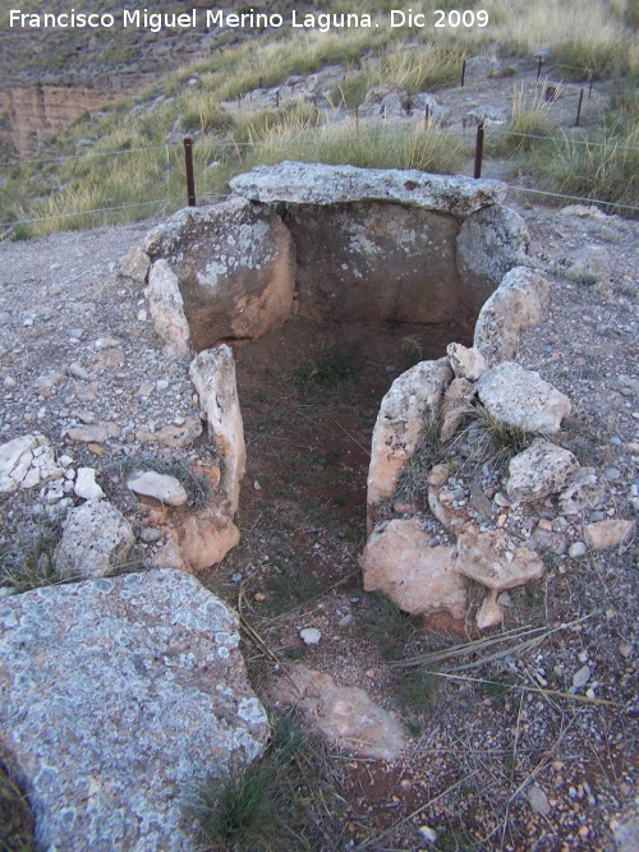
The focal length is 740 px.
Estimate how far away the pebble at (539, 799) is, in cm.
224.2
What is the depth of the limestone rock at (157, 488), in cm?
294.1
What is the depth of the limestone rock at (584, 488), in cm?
272.7
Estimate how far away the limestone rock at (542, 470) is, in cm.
275.0
